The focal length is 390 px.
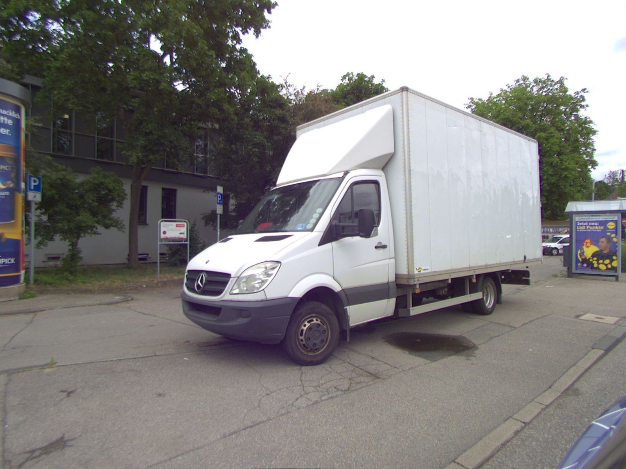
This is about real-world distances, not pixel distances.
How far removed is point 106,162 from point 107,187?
552 centimetres

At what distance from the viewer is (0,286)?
7.15 metres

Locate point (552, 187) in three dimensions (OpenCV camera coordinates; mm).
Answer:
(21777, -4194, 36609)

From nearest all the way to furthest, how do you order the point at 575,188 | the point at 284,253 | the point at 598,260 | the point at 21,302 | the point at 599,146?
the point at 284,253, the point at 21,302, the point at 598,260, the point at 575,188, the point at 599,146

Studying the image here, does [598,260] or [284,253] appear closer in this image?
[284,253]

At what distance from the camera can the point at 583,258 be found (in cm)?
1423

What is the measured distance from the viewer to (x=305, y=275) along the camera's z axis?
13.9 ft

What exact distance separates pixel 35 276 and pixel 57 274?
2.41 ft

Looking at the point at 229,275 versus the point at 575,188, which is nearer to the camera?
the point at 229,275

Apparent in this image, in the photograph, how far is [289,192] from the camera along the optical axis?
643 cm

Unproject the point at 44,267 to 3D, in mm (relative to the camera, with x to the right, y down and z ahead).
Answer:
(-10172, 1206, 14186)

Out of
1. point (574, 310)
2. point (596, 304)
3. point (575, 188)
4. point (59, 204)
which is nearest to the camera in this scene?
point (574, 310)

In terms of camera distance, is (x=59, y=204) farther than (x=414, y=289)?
Yes

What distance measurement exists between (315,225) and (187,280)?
1779mm

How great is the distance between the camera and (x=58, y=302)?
23.0 ft

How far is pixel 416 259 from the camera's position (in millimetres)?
5277

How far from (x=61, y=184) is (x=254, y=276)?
979cm

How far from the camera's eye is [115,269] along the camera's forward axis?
45.2 ft

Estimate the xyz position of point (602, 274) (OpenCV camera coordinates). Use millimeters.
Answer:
(10660, 1434, 14932)

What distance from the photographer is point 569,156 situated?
36.4m

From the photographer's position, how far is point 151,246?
17884mm

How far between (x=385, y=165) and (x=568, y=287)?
8444 millimetres

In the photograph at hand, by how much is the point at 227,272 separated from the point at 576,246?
14.5m
